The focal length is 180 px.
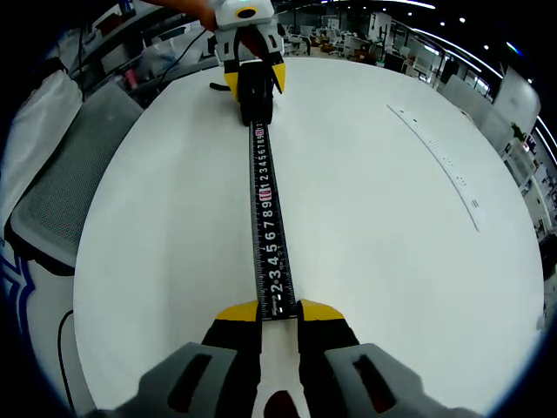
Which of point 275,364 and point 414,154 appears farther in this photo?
point 414,154

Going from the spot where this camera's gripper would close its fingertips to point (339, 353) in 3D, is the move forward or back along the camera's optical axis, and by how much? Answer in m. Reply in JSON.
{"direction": "back", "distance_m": 0.074}

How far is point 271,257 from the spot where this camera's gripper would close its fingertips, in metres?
0.033

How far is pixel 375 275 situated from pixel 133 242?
240 mm

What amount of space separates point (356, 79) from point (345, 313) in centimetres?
53.3

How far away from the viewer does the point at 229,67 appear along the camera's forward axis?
0.635 feet

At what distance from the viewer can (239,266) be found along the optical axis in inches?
5.57

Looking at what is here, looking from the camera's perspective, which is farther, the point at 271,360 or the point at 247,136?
the point at 247,136

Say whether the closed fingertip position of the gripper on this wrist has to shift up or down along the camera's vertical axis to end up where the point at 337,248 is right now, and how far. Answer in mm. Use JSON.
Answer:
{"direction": "up", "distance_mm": 33}

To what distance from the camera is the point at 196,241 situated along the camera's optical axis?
152 mm

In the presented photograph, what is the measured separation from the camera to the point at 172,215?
0.166m

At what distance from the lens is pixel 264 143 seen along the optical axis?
0.658ft

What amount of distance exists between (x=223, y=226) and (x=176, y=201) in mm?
68

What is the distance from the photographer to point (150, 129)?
0.879 ft

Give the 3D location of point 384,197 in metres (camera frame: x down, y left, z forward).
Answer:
(-0.018, -0.108, 0.173)

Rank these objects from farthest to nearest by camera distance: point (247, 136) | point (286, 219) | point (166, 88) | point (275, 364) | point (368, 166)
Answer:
point (166, 88) > point (247, 136) > point (368, 166) > point (286, 219) > point (275, 364)

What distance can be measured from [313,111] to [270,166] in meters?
0.152

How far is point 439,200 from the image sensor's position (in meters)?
0.171

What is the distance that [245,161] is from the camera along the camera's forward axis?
0.655 ft

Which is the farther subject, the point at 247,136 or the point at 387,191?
the point at 247,136

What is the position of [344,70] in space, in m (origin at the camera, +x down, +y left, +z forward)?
(-0.454, -0.195, 0.422)

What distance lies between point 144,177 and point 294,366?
0.273 m

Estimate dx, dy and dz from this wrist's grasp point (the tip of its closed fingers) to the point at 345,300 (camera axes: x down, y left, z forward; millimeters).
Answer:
(5, -45, 0)

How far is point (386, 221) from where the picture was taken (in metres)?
0.159

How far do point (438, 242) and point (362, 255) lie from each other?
0.330ft

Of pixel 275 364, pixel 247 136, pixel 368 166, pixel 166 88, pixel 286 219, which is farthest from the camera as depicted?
pixel 166 88

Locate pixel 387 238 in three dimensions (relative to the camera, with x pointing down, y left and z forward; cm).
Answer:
(2.2, -9.8, 15.0)
